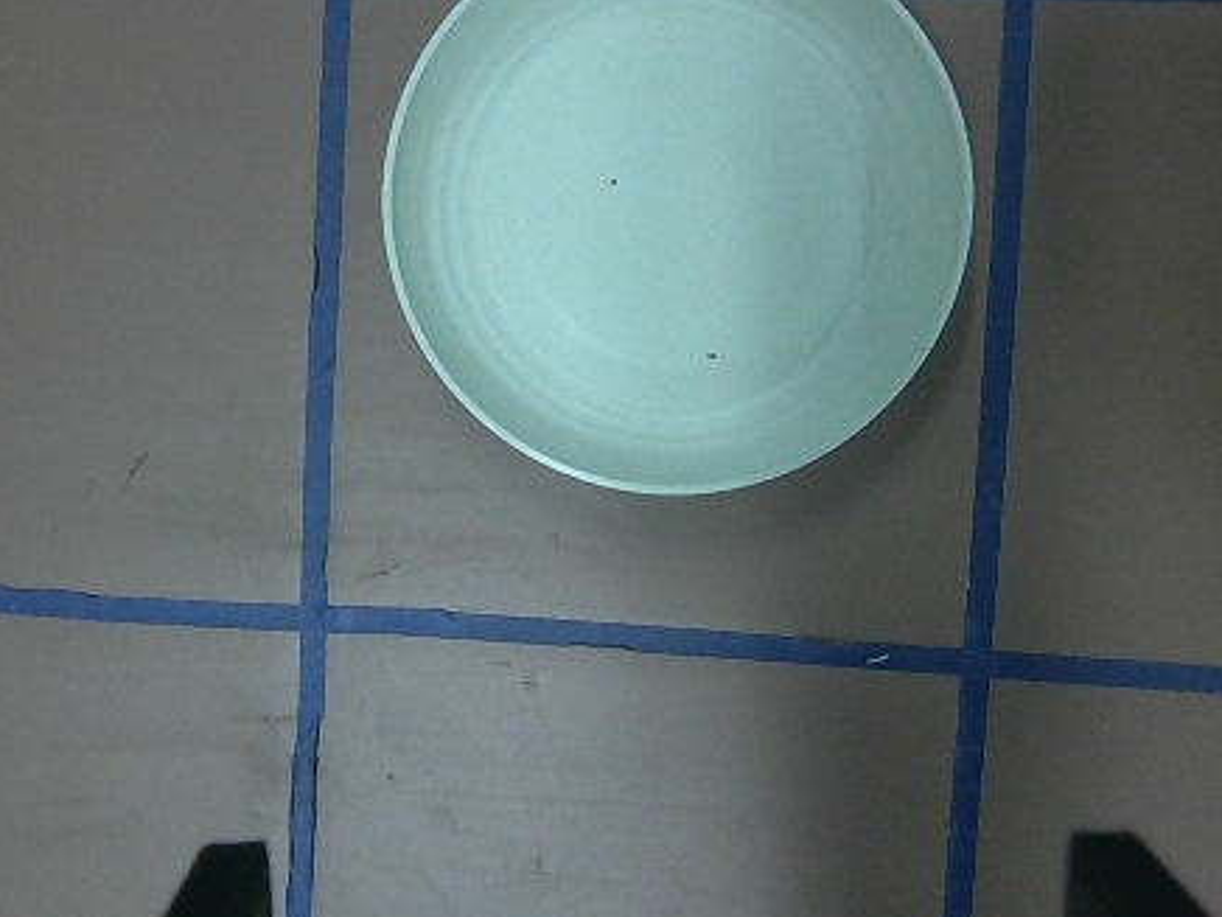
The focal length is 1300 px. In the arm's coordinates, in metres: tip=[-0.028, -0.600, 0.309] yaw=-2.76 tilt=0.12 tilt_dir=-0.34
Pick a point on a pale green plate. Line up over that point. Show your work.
Pale green plate: at (679, 158)
Going straight down, the gripper lands at: (670, 535)
Gap right in the image ≈ 0.005 m
Gap up in the image ≈ 0.135 m
Image right, in the arm's axes = (cos(yaw), sin(yaw)) = (cos(-2.76), sin(-2.76)) = (-0.928, -0.372)
Image up, in the arm's axes = (-sin(yaw), cos(yaw)) = (0.372, -0.928)
Move = gap right · image right + gap up · image up = 0.005 · (-0.928, -0.372) + 0.135 · (0.372, -0.928) = (0.046, -0.127) m
Goal = tip + move = (-0.028, -0.600) + (0.046, -0.127) = (0.018, -0.727) m
Distance to move = √(0.046² + (-0.127)²) = 0.135 m
Already lined up (within 0.02 m)? 0.135 ≥ 0.02, so no
